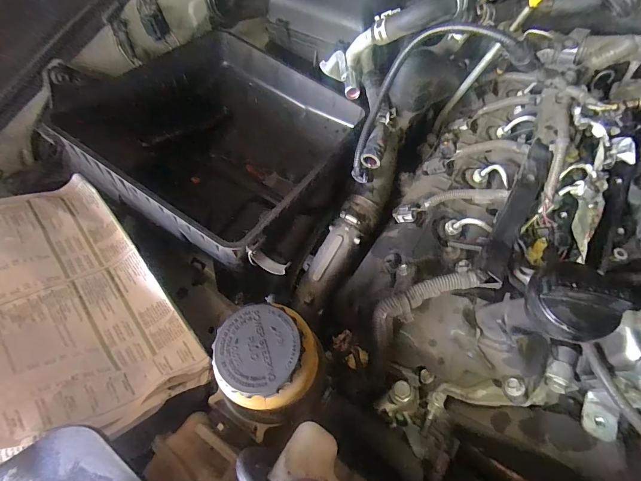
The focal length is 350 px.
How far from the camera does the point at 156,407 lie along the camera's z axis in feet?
1.051

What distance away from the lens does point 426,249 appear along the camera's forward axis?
0.425 m

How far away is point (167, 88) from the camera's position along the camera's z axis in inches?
22.53

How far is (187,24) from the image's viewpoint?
23.55 inches

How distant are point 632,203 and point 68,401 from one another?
0.688 m

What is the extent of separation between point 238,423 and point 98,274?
0.805ft

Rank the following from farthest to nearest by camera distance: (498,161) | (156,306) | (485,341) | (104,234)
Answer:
1. (498,161)
2. (104,234)
3. (156,306)
4. (485,341)

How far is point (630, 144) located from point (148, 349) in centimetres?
68.6

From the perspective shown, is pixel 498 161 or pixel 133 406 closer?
pixel 133 406

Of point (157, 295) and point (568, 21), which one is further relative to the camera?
point (568, 21)

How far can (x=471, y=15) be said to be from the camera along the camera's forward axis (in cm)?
43.1

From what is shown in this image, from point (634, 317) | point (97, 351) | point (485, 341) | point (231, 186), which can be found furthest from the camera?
point (231, 186)

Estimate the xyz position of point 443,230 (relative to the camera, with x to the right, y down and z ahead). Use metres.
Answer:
(0.154, -0.013, 0.433)

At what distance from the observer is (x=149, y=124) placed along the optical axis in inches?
22.11

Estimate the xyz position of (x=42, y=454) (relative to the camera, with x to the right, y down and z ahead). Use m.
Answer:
(-0.195, 0.150, 0.242)

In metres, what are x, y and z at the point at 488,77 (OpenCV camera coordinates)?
(0.255, -0.248, 0.526)

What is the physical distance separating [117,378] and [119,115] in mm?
406

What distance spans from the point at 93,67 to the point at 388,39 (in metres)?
0.419

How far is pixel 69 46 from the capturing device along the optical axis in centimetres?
46.9

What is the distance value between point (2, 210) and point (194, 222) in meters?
0.241

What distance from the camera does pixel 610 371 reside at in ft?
0.833

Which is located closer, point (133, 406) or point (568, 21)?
point (133, 406)

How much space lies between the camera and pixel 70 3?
453 millimetres
